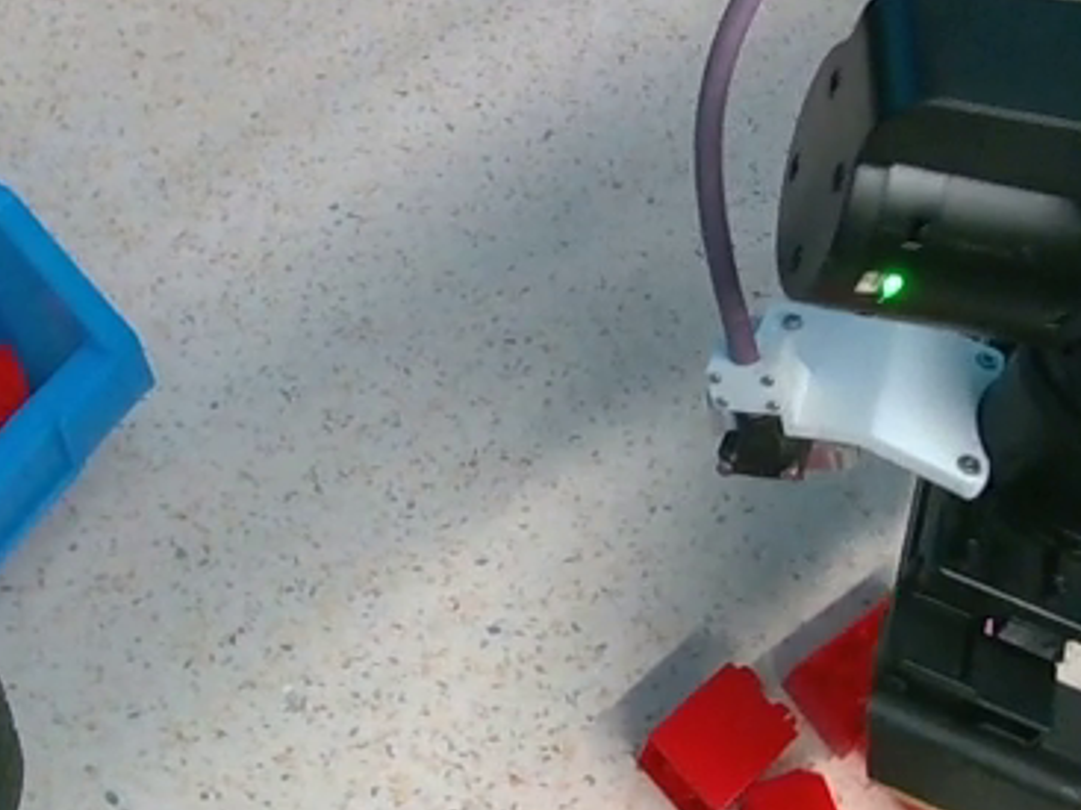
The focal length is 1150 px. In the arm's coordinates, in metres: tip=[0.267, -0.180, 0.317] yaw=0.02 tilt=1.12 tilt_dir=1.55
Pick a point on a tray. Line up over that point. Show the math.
Tray: at (48, 301)
Spot straight below the gripper: below the image
Gap right in the image ≈ -0.160 m
Gap up in the image ≈ 0.207 m
Image right, in the arm's axes = (cos(yaw), sin(yaw)) = (cos(0.02), sin(0.02)) = (1.000, 0.020)
Image up, in the arm's axes = (-sin(yaw), cos(yaw)) = (-0.020, 1.000)
Move = gap right × image right + gap up × image up = -0.160 × (1.000, 0.020) + 0.207 × (-0.020, 1.000) = (-0.164, 0.204) m
Goal = tip + move = (0.267, -0.180) + (-0.164, 0.204) = (0.103, 0.024) m
Length of the move = √((-0.164)² + 0.204²) = 0.262 m
Lined up already (within 0.02 m)? 0.262 ≥ 0.02, so no
